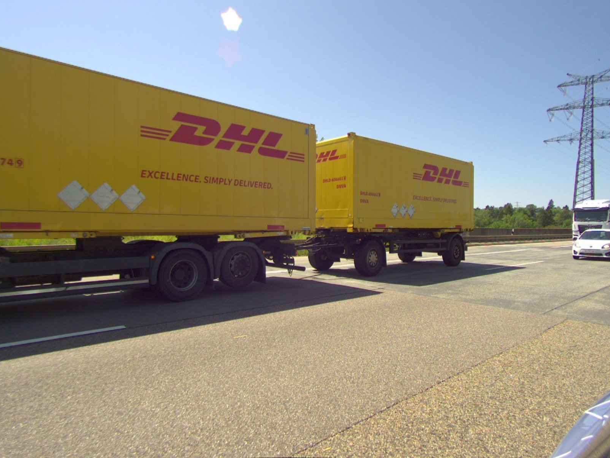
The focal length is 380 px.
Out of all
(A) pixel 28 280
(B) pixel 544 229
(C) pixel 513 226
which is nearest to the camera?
(A) pixel 28 280

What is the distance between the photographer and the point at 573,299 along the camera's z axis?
7.99m

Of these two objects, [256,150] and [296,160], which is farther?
[296,160]

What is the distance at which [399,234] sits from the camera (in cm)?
1326

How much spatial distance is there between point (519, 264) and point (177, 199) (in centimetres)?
1367

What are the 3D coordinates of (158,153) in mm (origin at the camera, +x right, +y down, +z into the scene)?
(-2739, -1350, 6964)

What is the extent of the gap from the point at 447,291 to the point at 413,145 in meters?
5.78

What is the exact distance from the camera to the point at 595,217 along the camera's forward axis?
102 ft

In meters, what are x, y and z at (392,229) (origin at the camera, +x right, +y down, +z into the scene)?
(2.75, 0.02, 12.00)

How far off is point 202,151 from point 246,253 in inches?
91.3

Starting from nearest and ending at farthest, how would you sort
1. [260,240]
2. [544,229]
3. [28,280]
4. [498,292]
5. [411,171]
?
[28,280] → [498,292] → [260,240] → [411,171] → [544,229]

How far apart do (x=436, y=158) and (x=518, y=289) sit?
5839mm

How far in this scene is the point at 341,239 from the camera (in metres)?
11.6

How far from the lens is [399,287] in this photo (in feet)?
29.8

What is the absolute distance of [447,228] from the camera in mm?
14270

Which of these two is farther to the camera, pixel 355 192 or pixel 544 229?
pixel 544 229

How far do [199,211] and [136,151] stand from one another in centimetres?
160

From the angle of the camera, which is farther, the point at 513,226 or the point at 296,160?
the point at 513,226

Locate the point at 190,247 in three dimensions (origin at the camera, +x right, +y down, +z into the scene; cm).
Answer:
(-230, 36, 747)

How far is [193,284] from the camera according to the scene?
25.1 ft

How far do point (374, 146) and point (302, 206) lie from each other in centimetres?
336

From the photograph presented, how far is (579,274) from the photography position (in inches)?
477

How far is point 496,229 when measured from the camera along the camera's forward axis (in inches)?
1463
